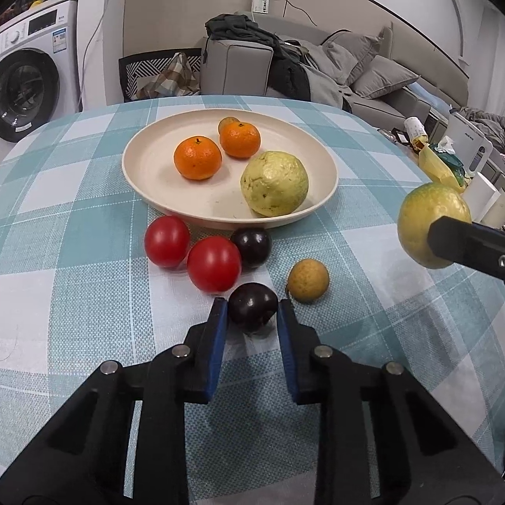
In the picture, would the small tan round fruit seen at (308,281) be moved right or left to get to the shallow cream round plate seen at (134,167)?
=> Left
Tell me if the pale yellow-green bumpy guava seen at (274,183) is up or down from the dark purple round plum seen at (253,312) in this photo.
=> Up
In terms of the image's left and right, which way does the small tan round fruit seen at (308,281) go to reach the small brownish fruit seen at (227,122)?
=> Left
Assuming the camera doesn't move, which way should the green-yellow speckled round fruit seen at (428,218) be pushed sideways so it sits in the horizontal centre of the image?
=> Left
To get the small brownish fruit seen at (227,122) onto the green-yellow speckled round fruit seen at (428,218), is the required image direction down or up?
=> Down
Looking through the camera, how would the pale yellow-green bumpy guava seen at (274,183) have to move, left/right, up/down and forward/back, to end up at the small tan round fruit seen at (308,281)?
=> Right 18 millimetres, down 59 millimetres, back 13 millimetres
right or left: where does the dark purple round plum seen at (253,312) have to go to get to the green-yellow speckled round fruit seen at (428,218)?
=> Right
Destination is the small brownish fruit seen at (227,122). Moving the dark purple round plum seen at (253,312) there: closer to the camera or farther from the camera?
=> Farther
